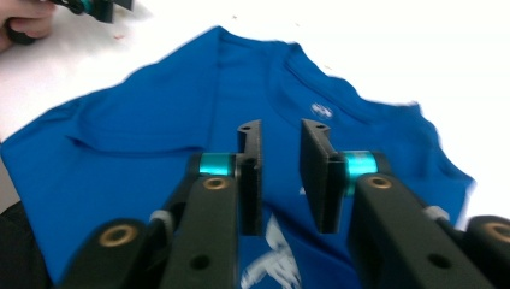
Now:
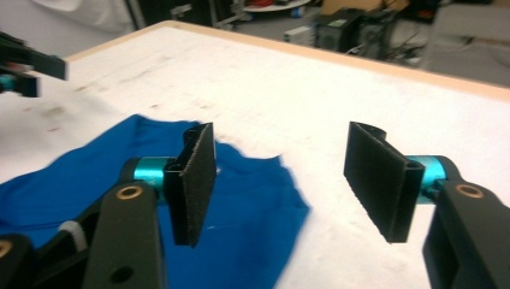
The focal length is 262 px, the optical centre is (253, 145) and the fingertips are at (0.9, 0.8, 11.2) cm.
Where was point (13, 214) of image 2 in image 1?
[93, 137]
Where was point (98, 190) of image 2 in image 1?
[175, 123]
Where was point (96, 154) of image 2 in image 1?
[174, 74]
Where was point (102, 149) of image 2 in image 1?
[181, 69]
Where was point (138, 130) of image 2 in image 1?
[221, 47]
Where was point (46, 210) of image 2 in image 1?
[125, 136]
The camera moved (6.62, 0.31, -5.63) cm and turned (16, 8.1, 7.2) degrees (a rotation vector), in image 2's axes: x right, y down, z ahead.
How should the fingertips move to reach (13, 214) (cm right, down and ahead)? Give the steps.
Same point in image 1: (93, 137)
Lens distortion: small
With the camera's turn undone = (93, 137) rotated by (-16, -8.1, -7.2) degrees = (33, 241)
Shift in y = 241 - 214 = 27 px
Pixels from centre = 241 - 145 = 96 px
Depth = (focal length * move down - pixels from centre * move ahead) / shift = (262 * 0.31 - 96 * (-5.63)) / 27 = (81.22 - (-540.48)) / 27 = 621.7 / 27 = 23.0 cm
Right of the camera ~ -21.3 cm
Down from the camera ~ 6.2 cm
From the fingertips = (right, down, depth) - fingertips = (-21.3, 6.2, 23.0) - (0.9, 0.8, 11.2) = (-22.2, 5.4, 11.8) cm
Between the fingers? no
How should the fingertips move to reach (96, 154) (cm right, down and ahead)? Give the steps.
Same point in image 1: (174, 74)
Lens distortion: small
With the camera's turn undone = (174, 74) rotated by (-16, -8.1, -7.2) degrees = (131, 160)
Shift in x = 131 - 96 = 35 px
Pixels from centre = 131 - 253 = -122 px
Depth = (focal length * move right - pixels from centre * move ahead) / shift = (262 * 6.62 - (-122) * (-5.63)) / 35 = (1734.44 - 686.86) / 35 = 1047.58 / 35 = 29.9 cm
Right of the camera ~ -18.1 cm
Down from the camera ~ 1.1 cm
From the fingertips = (right, down, depth) - fingertips = (-18.1, 1.1, 29.9) - (0.9, 0.8, 11.2) = (-19.0, 0.3, 18.7) cm
Between the fingers? no
